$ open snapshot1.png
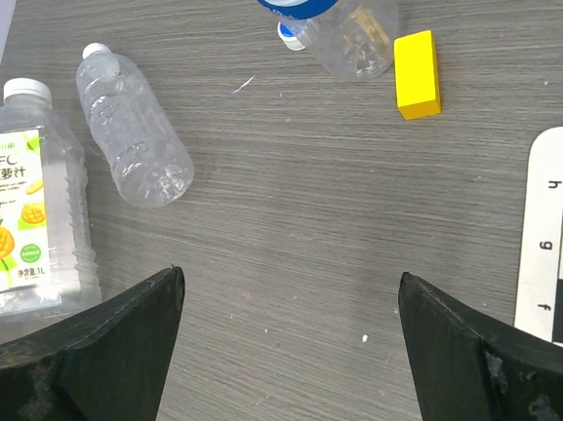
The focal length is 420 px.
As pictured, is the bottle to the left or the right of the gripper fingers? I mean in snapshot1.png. Left
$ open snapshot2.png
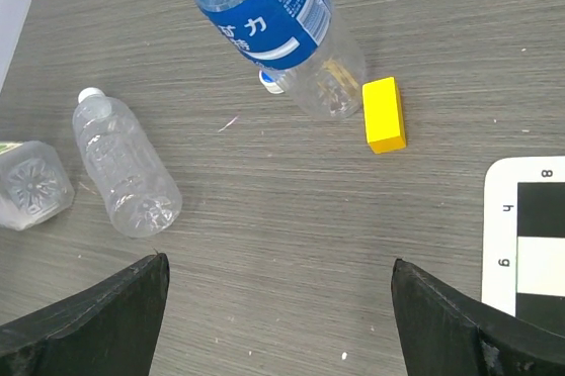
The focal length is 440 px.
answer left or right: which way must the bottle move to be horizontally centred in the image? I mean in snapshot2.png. Right
